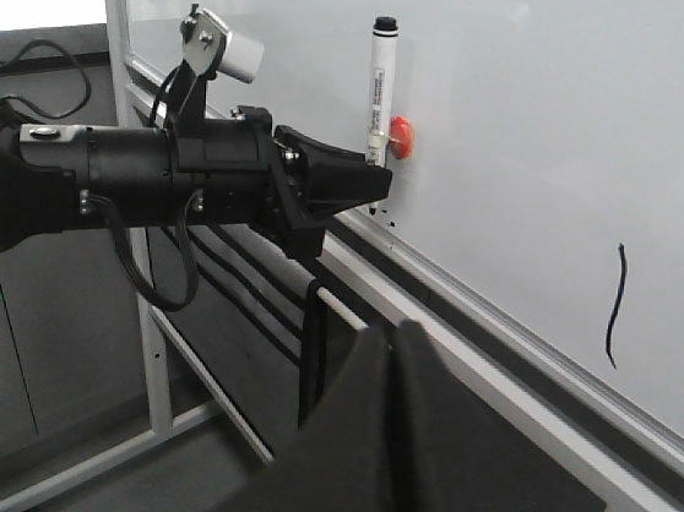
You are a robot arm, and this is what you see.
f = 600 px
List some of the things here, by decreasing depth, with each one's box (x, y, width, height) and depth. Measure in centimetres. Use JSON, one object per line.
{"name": "thin black strip", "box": [0, 51, 110, 26], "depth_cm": 73.6}
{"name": "thin black strip", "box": [126, 66, 36, 28], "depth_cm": 72.9}
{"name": "thin black strip", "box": [189, 230, 113, 111], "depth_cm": 65.8}
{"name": "thin black strip", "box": [208, 225, 97, 82], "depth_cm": 65.3}
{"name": "red ball", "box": [389, 116, 25, 43], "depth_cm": 39.4}

